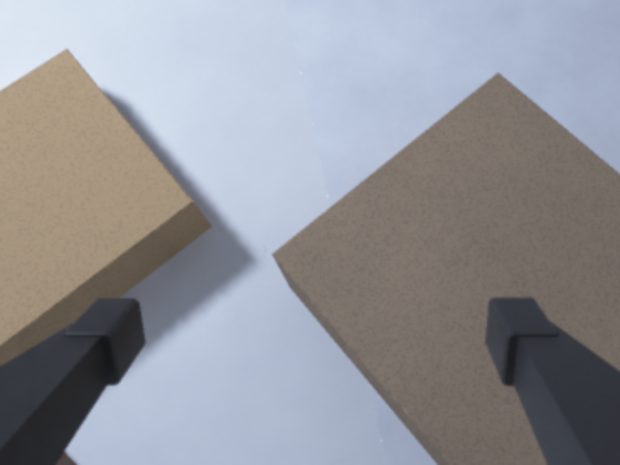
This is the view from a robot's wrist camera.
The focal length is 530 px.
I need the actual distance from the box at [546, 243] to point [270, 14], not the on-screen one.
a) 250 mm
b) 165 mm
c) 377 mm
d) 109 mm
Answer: a) 250 mm
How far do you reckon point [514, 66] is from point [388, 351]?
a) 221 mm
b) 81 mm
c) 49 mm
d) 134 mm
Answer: a) 221 mm
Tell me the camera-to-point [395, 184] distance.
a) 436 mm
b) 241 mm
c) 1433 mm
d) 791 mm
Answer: b) 241 mm
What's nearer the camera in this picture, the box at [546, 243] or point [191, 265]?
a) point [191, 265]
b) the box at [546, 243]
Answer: b) the box at [546, 243]
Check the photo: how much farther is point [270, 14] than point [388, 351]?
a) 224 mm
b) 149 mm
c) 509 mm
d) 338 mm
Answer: b) 149 mm
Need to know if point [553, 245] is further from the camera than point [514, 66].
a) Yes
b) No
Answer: b) No
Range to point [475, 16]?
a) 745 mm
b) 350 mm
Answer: b) 350 mm
